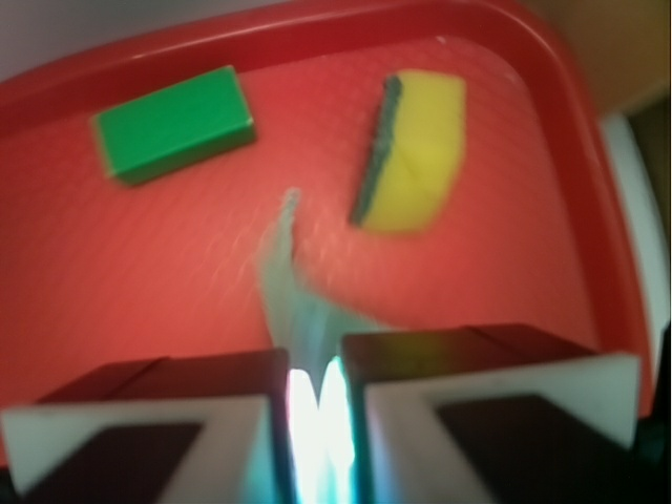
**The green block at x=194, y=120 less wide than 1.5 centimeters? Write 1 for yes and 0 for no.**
0

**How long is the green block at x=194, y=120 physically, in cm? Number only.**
5.8

